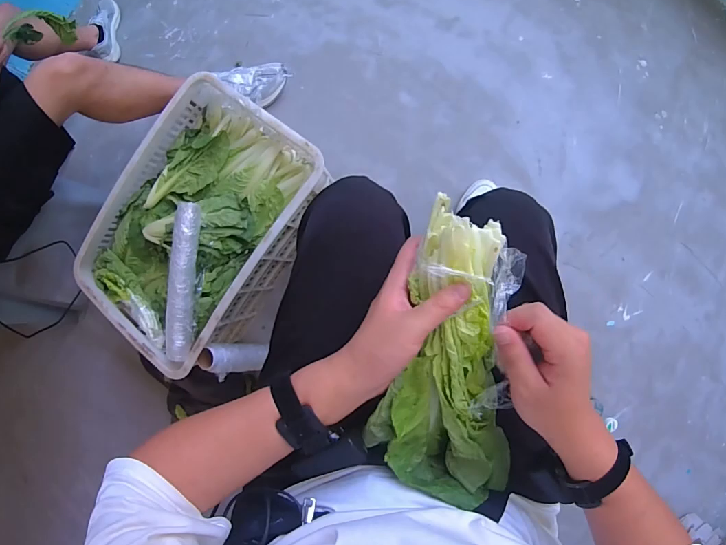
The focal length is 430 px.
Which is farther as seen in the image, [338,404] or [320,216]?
[320,216]

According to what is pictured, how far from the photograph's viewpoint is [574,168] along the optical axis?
99.0 centimetres

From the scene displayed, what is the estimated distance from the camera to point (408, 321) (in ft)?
1.108

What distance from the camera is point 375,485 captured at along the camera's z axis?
39.3 cm

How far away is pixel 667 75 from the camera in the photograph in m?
0.967

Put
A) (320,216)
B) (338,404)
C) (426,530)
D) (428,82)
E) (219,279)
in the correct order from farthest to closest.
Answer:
(428,82) → (219,279) → (320,216) → (338,404) → (426,530)

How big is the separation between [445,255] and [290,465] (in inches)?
9.59

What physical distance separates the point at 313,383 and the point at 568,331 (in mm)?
209

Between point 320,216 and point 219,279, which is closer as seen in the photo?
point 320,216

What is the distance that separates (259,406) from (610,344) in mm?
989

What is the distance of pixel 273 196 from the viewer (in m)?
0.806

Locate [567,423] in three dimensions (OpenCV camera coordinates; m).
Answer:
(0.160, 0.124, 0.296)

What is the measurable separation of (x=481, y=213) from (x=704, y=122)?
1083 mm

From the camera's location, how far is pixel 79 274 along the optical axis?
2.517 feet

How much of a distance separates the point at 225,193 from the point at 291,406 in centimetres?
56.7

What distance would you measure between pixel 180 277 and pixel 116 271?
0.188 m

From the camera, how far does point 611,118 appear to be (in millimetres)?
979

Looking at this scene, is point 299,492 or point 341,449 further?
point 299,492

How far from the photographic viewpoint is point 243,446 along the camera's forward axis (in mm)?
341

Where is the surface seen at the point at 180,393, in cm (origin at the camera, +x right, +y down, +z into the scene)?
(-47.7, 31.1, 99.5)

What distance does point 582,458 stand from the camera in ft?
0.992

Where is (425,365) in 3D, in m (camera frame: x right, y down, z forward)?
(0.055, 0.083, 0.369)

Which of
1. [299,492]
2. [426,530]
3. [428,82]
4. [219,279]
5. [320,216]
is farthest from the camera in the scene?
[428,82]
